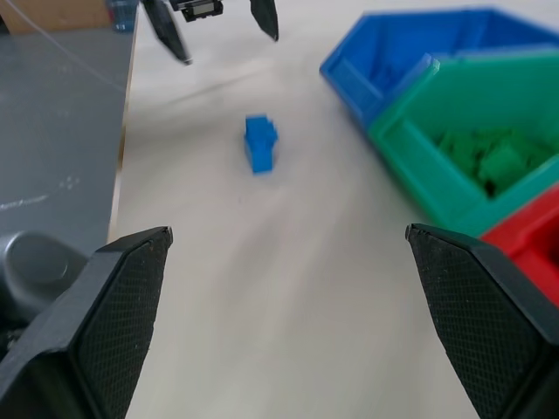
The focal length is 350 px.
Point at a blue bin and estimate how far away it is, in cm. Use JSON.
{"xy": [387, 50], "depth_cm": 33.0}
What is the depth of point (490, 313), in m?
0.07
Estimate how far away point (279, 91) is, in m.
0.37
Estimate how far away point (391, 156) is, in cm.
23.2
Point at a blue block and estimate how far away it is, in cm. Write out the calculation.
Position in the image: (260, 137)
Edge pixels: (244, 144), (273, 144)
Apparent size = 273 - 244 = 29 px
Real size ~ 2.3 cm
Distance from the camera = focal length * real size / apparent size = 350 * 2.3 / 29 = 27.8 cm
